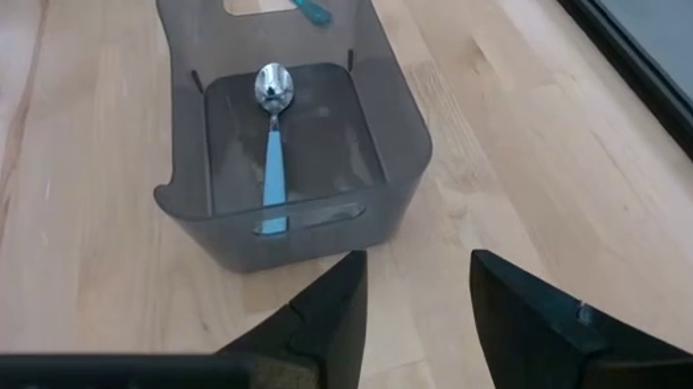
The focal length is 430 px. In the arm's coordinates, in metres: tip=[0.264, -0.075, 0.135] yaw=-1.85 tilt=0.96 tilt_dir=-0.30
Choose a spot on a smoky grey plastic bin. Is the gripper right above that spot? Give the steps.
Smoky grey plastic bin: at (357, 148)
Going straight down, the gripper lands at: (386, 384)
Offset right in the picture ≈ -0.020 m
Offset up in the picture ≈ 0.162 m
Picture right, in the arm's axes = (cos(yaw), sin(yaw)) = (cos(-1.85), sin(-1.85)) = (-0.276, -0.961)
Picture up, in the arm's axes = (-sin(yaw), cos(yaw)) = (0.961, -0.276)
Move = offset right * picture right + offset up * picture up = -0.020 * (-0.276, -0.961) + 0.162 * (0.961, -0.276) = (0.161, -0.025) m
Target = tip + move = (0.264, -0.075) + (0.161, -0.025) = (0.425, -0.100) m
Distance to move = sqrt(0.161^2 + (-0.025)^2) = 0.163 m
Lined up (within 0.02 m)? 0.163 >= 0.02, so no
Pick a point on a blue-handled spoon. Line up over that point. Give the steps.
Blue-handled spoon: at (273, 85)
Going straight down, the gripper lands at: (386, 384)
Offset right in the picture ≈ -0.088 m
Offset up in the picture ≈ 0.208 m
Picture right, in the arm's axes = (cos(yaw), sin(yaw)) = (cos(-1.85), sin(-1.85)) = (-0.276, -0.961)
Picture up, in the arm's axes = (-sin(yaw), cos(yaw)) = (0.961, -0.276)
Move = offset right * picture right + offset up * picture up = -0.088 * (-0.276, -0.961) + 0.208 * (0.961, -0.276) = (0.224, 0.027) m
Target = tip + move = (0.264, -0.075) + (0.224, 0.027) = (0.488, -0.048) m
Distance to move = sqrt(0.224^2 + 0.027^2) = 0.226 m
Lined up before moving (within 0.02 m)? 0.226 >= 0.02, so no
